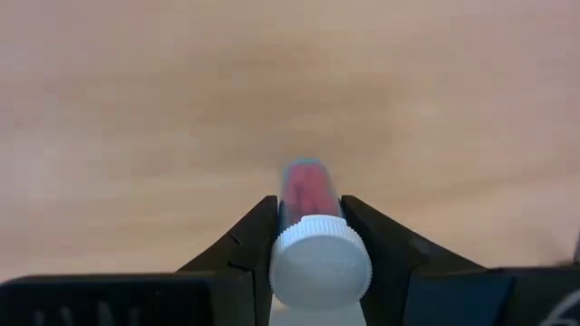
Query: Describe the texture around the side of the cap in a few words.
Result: fine vertical ridges
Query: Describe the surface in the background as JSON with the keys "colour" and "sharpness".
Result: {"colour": "light tan", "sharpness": "blurry"}
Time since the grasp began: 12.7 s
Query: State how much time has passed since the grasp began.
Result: 12.7 s
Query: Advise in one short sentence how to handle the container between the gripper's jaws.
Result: Hold it firmly around its body without crushing it, and keep the lid closed.
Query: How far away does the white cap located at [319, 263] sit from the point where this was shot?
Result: Its depth is about 2.9 inches.
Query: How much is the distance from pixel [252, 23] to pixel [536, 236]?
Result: The distance is about 7.2 inches.
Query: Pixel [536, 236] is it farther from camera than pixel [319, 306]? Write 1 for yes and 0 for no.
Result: 1
